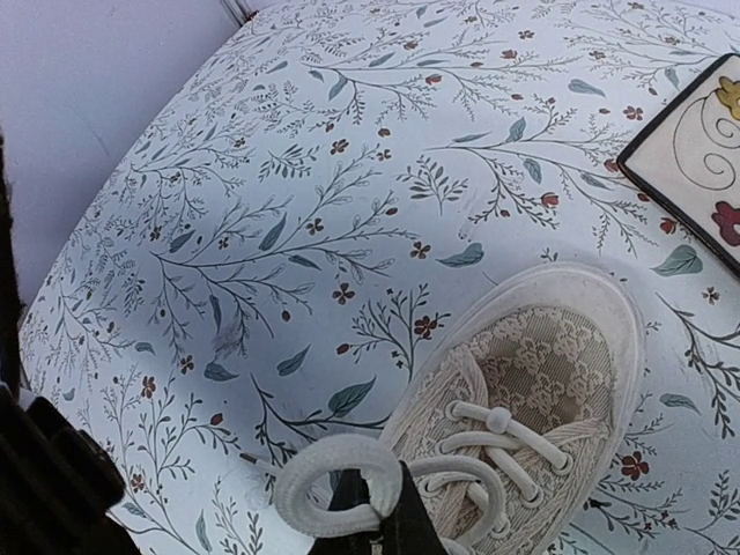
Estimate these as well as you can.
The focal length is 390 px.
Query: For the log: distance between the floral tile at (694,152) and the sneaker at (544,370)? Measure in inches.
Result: 7.3 inches
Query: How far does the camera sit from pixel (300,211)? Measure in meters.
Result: 0.294 meters
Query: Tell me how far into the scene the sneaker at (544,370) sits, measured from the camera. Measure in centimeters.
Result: 15.0 centimeters
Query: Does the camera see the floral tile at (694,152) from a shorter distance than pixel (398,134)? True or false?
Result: True
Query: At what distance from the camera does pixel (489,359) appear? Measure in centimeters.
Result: 15.6 centimeters
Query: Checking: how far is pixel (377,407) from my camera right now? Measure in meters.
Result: 0.205 meters
